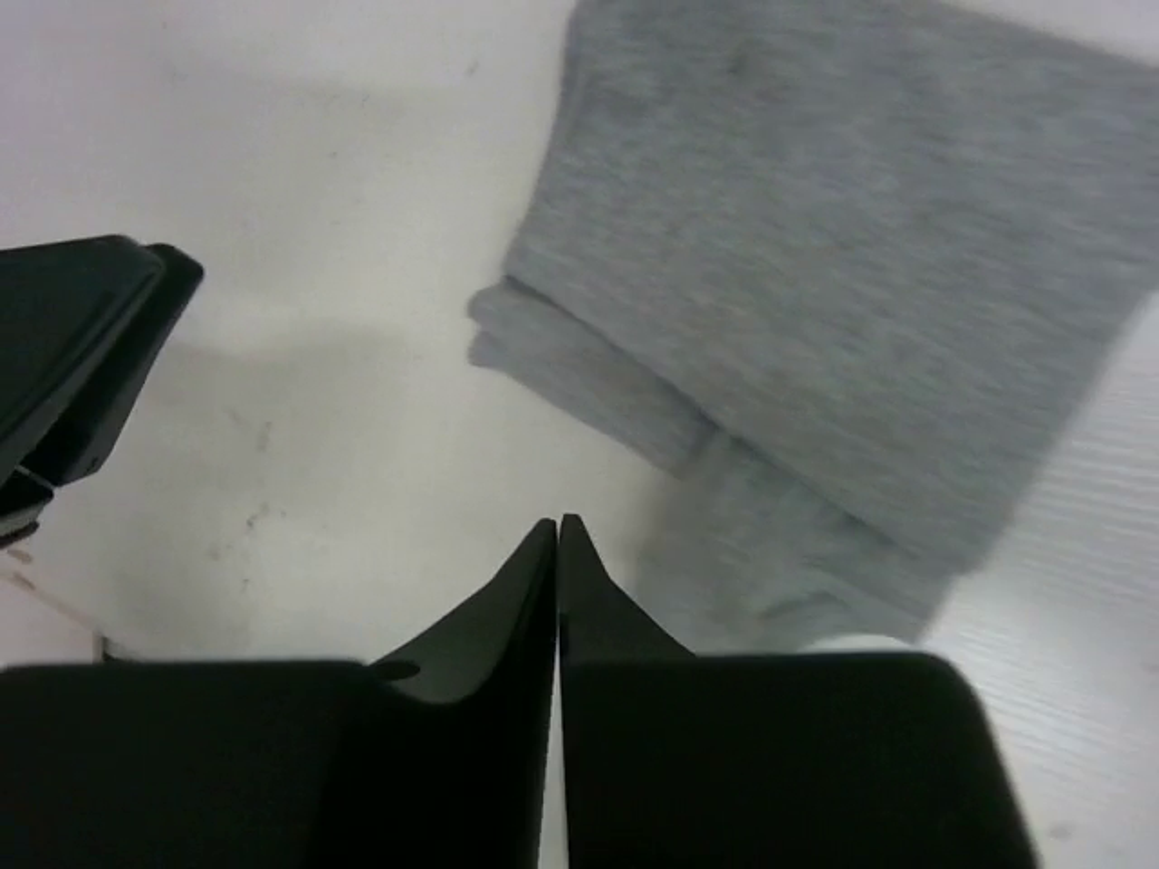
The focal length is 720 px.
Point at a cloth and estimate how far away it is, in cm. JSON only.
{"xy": [835, 257], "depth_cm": 22.6}
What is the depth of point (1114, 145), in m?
0.190
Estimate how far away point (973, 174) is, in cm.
20.6
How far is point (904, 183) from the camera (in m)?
0.214
